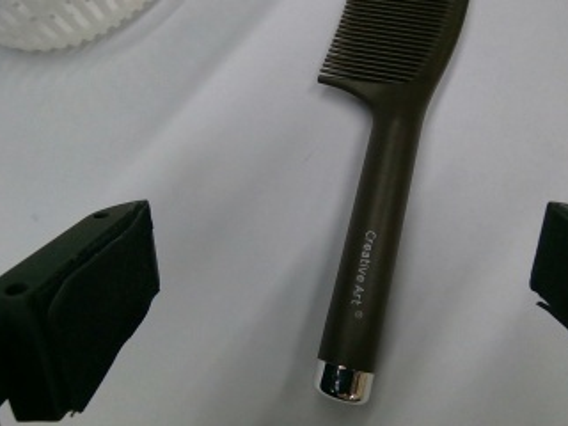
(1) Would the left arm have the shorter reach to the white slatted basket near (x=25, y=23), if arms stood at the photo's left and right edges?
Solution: yes
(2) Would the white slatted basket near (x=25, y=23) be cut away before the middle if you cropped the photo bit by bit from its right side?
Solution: no
